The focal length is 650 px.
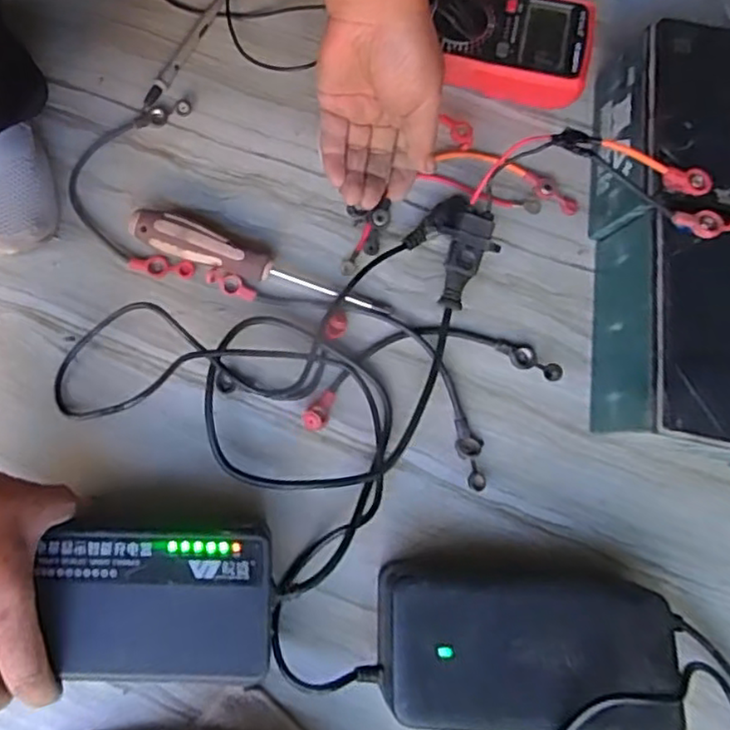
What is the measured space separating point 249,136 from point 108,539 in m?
0.316

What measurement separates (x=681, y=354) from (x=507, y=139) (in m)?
0.217

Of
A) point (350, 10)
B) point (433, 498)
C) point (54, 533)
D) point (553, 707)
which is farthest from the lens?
point (433, 498)

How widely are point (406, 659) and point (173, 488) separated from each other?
17.8 centimetres

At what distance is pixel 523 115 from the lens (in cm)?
54.8

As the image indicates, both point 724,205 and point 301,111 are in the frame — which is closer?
point 724,205

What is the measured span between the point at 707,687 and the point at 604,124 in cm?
39.1

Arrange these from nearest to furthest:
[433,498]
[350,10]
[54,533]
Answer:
[350,10] < [54,533] < [433,498]

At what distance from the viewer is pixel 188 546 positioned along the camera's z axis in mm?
414

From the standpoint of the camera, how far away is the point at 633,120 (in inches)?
19.14

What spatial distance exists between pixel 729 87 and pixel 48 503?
1.741ft

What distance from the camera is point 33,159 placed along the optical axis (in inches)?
17.49

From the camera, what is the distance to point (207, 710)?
18.01 inches

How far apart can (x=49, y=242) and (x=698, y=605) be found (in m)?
0.521

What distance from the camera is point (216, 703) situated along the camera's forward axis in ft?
1.504

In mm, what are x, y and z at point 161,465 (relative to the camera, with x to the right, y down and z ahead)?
(-148, 66, 469)

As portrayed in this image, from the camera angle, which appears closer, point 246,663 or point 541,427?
point 246,663

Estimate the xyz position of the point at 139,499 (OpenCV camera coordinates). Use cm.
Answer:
(-16.1, 8.8, 46.2)

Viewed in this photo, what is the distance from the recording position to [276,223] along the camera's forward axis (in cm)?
50.3

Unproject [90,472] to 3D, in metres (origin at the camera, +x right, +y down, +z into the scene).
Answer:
(-0.195, 0.071, 0.456)

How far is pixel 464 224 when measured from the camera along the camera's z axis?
1.589 feet

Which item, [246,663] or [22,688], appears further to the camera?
[246,663]

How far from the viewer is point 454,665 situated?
0.443 m
